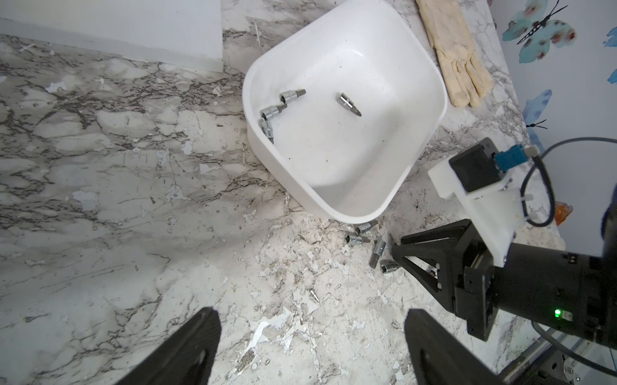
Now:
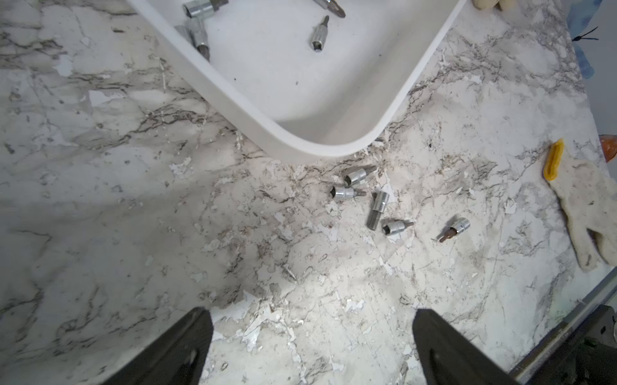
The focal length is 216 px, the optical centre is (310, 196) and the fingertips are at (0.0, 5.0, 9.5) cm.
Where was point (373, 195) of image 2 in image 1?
[375, 242]
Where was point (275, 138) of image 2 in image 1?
[314, 202]
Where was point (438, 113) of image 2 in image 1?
[424, 183]
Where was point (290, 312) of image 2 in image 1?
[313, 326]
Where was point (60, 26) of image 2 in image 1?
[187, 123]
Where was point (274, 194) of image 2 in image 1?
[307, 237]
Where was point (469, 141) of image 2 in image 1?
[446, 204]
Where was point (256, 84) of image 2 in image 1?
[301, 161]
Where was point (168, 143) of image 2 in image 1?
[243, 199]
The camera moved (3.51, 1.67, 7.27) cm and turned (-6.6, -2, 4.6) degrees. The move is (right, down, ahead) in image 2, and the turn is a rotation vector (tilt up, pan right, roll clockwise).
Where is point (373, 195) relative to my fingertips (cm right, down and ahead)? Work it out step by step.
Match in image 1: (375, 242)
Lens distortion: small, but non-square pixels can throw off triangulation
Depth by eye ≈ 19.8 cm
Right of the camera = (x - centre x) · depth / focal length = (373 - 310) · 19.8 / 216 = 5.8 cm
Down from the camera = (y - centre y) · depth / focal length = (195 - 196) · 19.8 / 216 = -0.1 cm
Offset = (right, down, depth) - fingertips = (5.8, -0.1, 19.8) - (0.0, 5.0, 9.5) = (5.8, -5.1, 10.3) cm
Would closing now pinch that exact spot? no
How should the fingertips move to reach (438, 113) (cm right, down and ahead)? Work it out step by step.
Match in image 1: (424, 183)
Lens distortion: small, but non-square pixels can throw off triangulation
Depth by eye ≈ 23.9 cm
Right of the camera ≈ 14.1 cm
Down from the camera ≈ -8.6 cm
Offset = (right, down, depth) - fingertips = (14.1, -8.6, 23.9) - (0.0, 5.0, 9.5) = (14.1, -13.6, 14.4) cm
Would closing now pinch that exact spot? no
